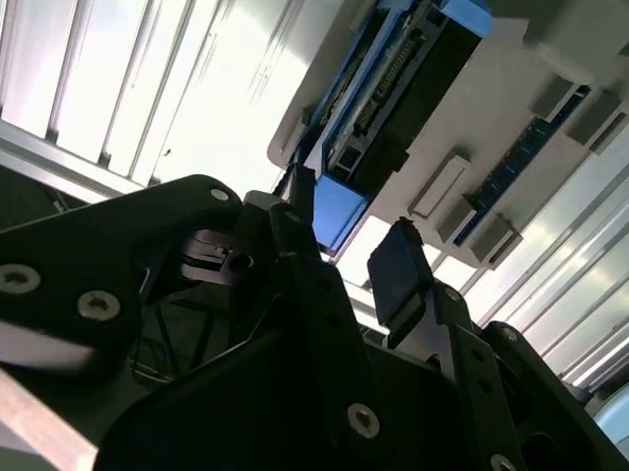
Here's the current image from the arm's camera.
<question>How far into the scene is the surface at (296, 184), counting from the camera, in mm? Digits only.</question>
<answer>136</answer>
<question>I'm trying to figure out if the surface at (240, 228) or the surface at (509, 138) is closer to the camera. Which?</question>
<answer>surface at (240, 228)</answer>
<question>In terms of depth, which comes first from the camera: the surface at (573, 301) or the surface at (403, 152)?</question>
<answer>surface at (403, 152)</answer>
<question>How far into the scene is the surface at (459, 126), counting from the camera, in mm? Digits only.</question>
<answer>299</answer>
